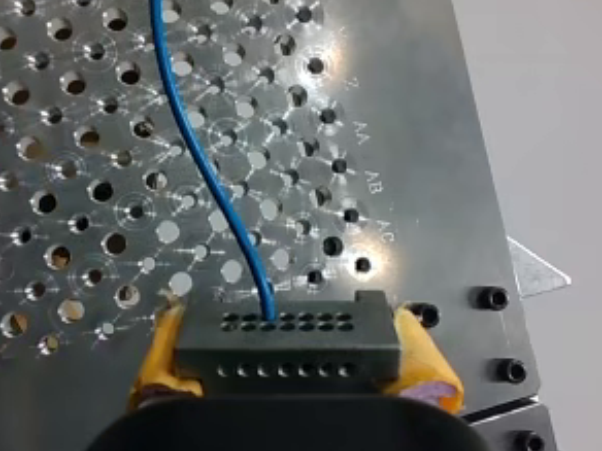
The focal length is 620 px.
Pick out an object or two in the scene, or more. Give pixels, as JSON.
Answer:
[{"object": "connector", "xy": [287, 342]}]

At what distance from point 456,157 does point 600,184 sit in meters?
0.08

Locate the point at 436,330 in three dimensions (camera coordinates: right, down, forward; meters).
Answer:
(0.054, 0.042, 0.250)

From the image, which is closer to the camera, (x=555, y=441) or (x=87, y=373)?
(x=87, y=373)

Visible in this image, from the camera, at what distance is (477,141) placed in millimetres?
258

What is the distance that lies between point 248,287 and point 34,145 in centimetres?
9.3

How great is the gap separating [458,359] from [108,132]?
16.2 cm

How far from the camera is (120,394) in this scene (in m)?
0.22

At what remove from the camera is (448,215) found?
0.832 feet

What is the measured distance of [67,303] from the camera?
221mm

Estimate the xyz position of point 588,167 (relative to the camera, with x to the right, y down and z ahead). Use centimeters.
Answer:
(12.7, -2.5, 28.3)

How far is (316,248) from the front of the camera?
0.24 metres

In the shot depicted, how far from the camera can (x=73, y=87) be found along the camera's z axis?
0.23 meters

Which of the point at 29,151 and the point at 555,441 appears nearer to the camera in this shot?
the point at 29,151

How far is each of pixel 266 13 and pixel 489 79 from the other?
10.0 cm

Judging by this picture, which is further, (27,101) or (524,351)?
(524,351)

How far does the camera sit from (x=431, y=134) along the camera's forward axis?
0.834 ft

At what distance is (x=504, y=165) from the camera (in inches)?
10.77
